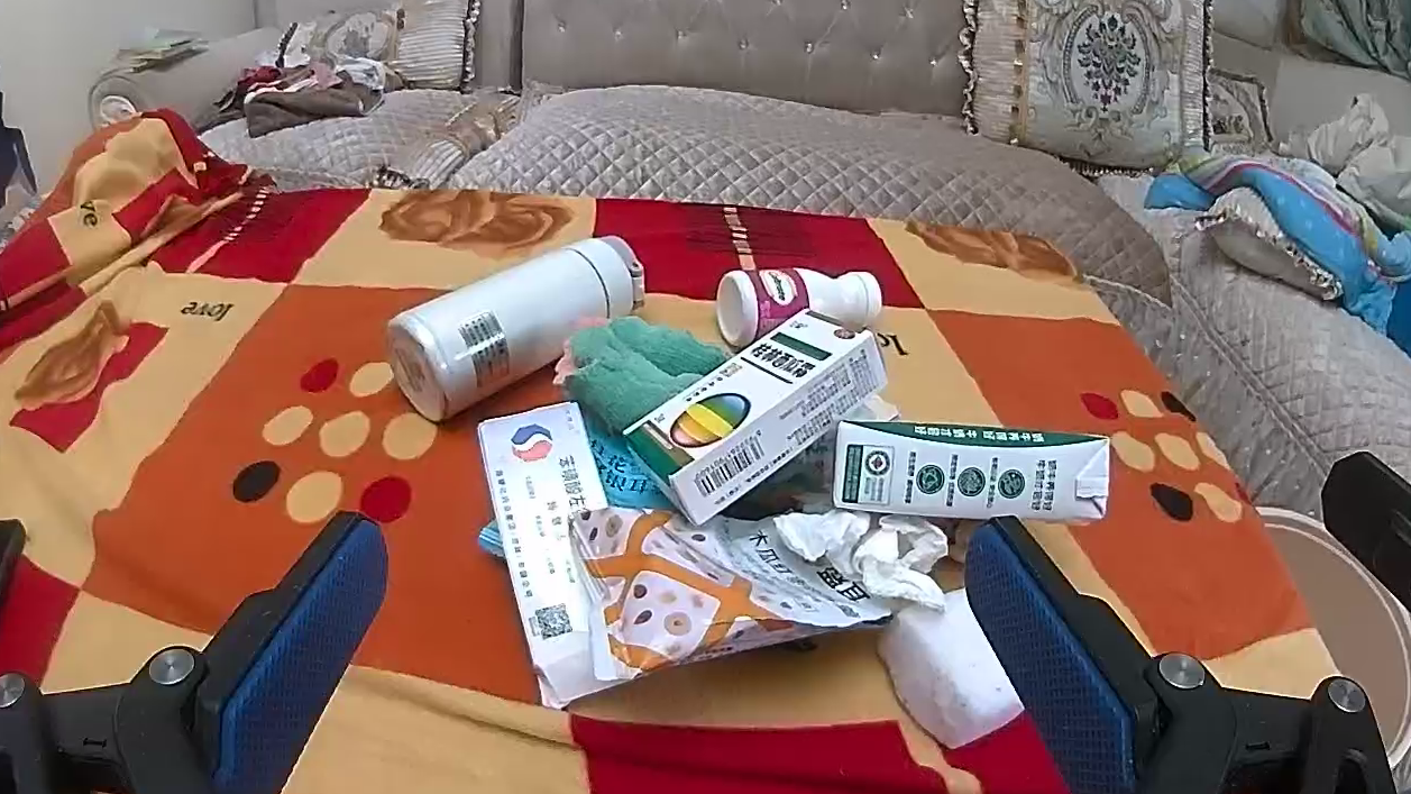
[request] To stack the printed wrapper on top of the white block at 951,668, which way across the picture must the printed wrapper be moved, right or left?
[reply] right
[request] If the arm carries something sideways from the printed wrapper to the white block at 951,668, which direction does it move across the picture, left or right?
[reply] right
[request] Rejecting the object shown higher in the frame, which of the white bottle at 507,337 or the printed wrapper would be chosen?
[reply] the printed wrapper
[request] If a robot cleared objects in order of distance from the camera, nearest first, would the white bottle at 507,337 be cleared before the white block at 951,668?
[reply] no
